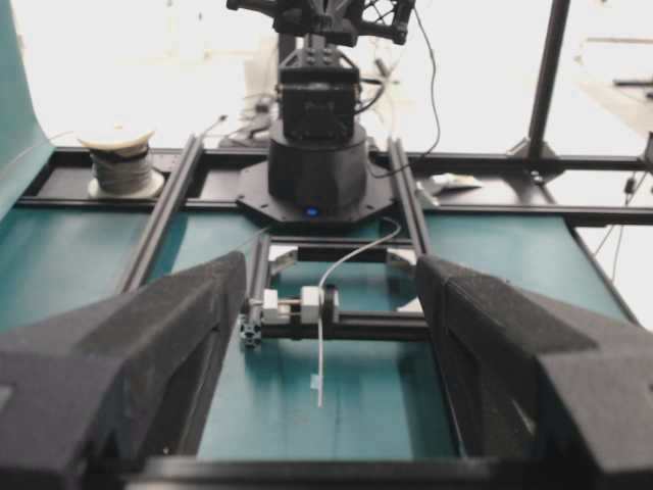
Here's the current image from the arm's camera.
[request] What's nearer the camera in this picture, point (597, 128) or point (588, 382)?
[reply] Point (588, 382)
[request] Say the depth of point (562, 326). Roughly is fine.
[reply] 10 cm
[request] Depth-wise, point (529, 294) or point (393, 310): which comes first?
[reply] Point (529, 294)
